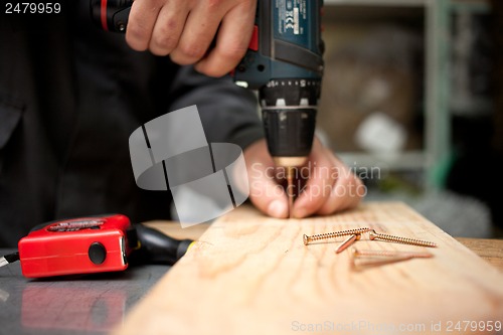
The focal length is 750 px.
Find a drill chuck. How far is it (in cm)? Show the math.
Pixel: (290, 118)
Endpoints: (288, 165), (291, 78)
Span in pixels = sqrt((291 - 288)^2 + (165 - 78)^2) = 87 px
Real span: about 8.2 cm
Distance = focal length * real span / span in pixels = 750 * 8.2 / 87 = 70.7 cm
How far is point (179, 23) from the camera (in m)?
0.680
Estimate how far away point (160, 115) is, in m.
0.949
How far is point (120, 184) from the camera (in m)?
0.881
